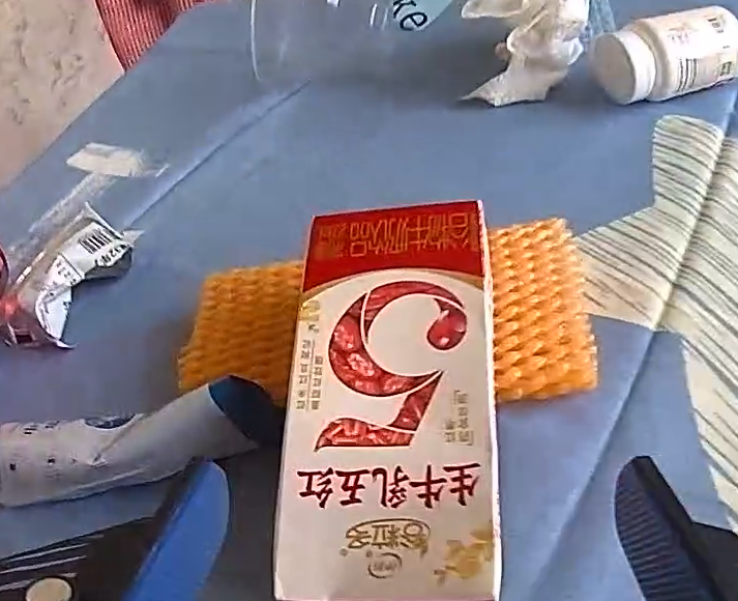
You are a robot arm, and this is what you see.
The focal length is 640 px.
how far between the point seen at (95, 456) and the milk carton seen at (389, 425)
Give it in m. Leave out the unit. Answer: 0.11
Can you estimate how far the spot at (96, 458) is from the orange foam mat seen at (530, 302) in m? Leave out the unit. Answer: 0.15
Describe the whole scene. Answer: A red and white drink carton with Chinese lettering rests on orange foam netting on a blue surface, with gripper jaws at the bottom edges. Around it are a white bottle lying on its side, crumpled white material, a clear container and some wrappers. A striped pale cloth-like area is on the right.
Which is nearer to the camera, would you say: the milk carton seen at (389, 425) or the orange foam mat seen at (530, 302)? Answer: milk carton
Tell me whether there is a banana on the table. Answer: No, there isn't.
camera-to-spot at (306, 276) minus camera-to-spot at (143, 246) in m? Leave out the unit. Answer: -0.13
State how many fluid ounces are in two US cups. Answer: 16 fluid ounces
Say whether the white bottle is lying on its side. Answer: Yes, the white bottle is lying on its side.
